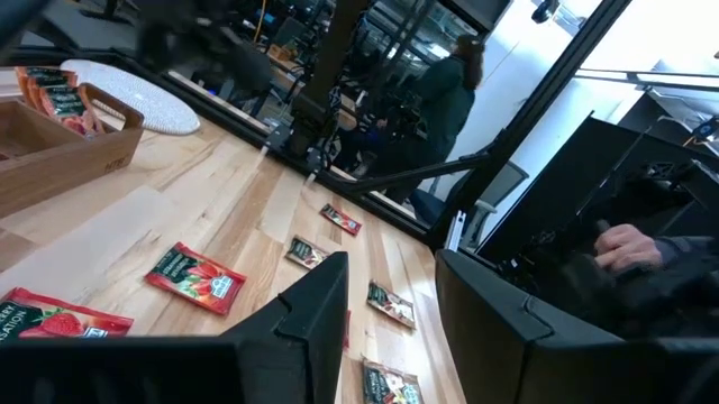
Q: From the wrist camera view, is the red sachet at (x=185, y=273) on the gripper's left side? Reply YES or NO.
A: YES.
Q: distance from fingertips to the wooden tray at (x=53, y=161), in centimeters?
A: Roughly 32.5 centimeters.
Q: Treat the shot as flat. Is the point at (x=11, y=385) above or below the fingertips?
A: Below.
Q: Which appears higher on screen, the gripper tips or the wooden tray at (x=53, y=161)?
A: The wooden tray at (x=53, y=161).
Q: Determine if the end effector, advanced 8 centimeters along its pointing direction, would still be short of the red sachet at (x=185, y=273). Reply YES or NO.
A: YES.
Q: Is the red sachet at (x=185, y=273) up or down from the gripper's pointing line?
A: Down.
